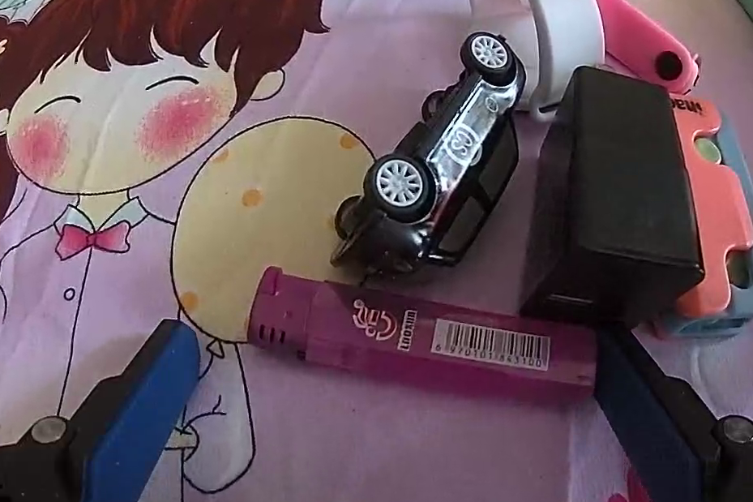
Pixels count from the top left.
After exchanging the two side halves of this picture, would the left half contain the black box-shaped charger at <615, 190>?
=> yes
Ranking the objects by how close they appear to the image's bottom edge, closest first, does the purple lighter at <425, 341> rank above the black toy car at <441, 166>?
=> yes
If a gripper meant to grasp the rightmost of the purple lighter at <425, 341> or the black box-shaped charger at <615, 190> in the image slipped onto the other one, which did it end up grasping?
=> the purple lighter
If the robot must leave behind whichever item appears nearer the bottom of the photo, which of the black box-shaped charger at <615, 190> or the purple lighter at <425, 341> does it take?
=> the black box-shaped charger
